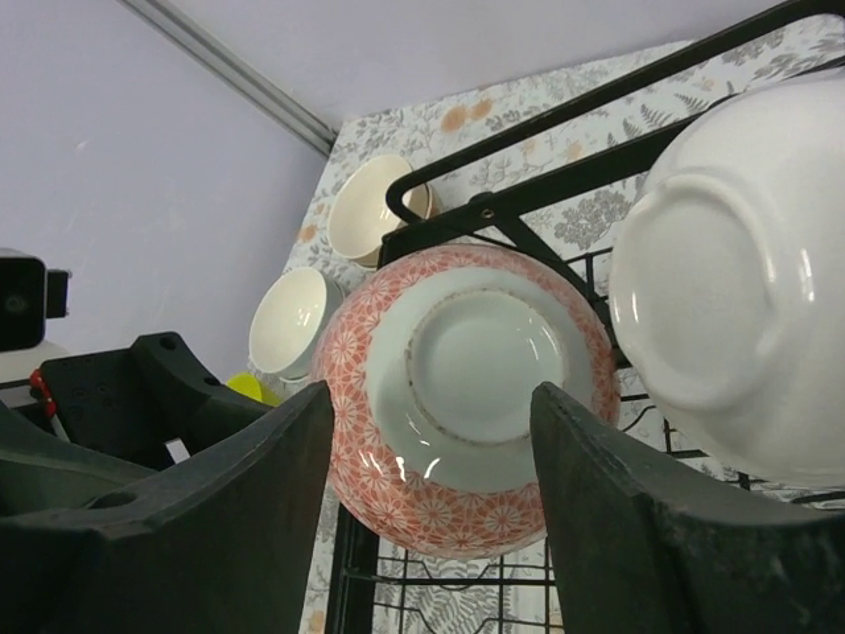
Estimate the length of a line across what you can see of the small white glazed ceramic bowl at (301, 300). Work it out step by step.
Real span ≈ 11.3 cm
Edge pixels: (266, 372), (316, 271)
Span in pixels = √((316 - 266)² + (372 - 271)²) = 113 px
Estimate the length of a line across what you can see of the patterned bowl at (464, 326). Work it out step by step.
Real span ≈ 10.2 cm
Edge pixels: (372, 530), (539, 263)
Span in pixels = √((539 - 372)² + (530 - 263)²) = 315 px
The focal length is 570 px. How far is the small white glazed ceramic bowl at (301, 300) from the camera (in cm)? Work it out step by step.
Distance from the camera = focal length × real span / span in pixels = 570 × 11.3 / 113 = 57.0 cm
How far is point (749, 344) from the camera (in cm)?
12.3
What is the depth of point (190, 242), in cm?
76.2
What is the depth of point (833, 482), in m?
0.12
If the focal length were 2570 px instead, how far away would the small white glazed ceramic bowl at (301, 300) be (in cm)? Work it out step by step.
Distance from the camera = focal length × real span / span in pixels = 2570 × 11.3 / 113 = 257.0 cm
